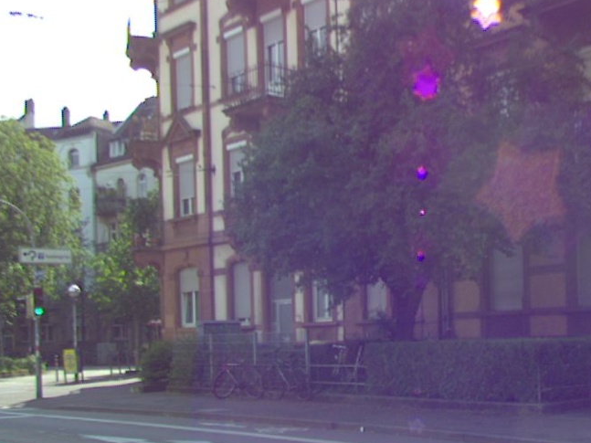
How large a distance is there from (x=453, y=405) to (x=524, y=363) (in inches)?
69.8

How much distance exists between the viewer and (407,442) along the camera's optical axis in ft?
41.0

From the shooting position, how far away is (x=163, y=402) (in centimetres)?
2288

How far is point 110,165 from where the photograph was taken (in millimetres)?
76425

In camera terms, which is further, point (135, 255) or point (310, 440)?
point (135, 255)

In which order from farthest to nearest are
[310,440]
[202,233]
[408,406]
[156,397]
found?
[202,233], [156,397], [408,406], [310,440]

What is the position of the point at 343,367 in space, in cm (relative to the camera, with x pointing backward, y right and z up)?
(-1959, 106, -307)

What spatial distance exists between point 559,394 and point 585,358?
3.04ft

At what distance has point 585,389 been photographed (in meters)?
15.0

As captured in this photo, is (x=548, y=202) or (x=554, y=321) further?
(x=554, y=321)

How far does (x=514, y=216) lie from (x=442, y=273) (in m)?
3.85

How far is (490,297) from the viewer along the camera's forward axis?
21788 mm

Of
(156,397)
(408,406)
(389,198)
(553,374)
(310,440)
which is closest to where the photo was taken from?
(310,440)

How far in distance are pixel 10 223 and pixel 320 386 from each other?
111 ft

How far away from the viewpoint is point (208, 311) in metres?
30.9

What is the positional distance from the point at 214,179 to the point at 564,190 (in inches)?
701

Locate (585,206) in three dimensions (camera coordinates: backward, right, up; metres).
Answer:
(-15.43, 5.02, 0.27)

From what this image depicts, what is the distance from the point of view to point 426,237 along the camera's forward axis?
599 inches

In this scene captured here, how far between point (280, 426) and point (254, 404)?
465 cm

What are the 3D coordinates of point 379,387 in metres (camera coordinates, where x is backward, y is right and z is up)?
(-17.49, 1.66, -3.13)

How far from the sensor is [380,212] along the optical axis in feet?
51.5

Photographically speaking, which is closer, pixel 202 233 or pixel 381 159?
pixel 381 159

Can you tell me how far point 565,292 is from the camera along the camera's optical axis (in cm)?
1991
